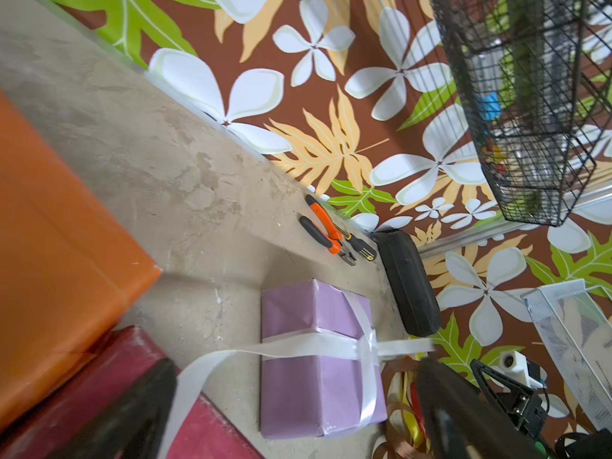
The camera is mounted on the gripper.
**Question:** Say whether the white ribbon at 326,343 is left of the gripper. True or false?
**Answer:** False.

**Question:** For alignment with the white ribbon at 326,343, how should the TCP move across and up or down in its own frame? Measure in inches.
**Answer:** 1.0 inches to the right, 4.8 inches down.

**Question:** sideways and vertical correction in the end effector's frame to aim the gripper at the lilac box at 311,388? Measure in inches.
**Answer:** 0.4 inches to the right, 5.5 inches down.

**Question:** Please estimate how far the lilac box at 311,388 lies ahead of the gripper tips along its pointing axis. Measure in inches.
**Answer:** 3.3 inches.

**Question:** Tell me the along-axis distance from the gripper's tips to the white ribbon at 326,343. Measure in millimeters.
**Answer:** 115 millimeters.

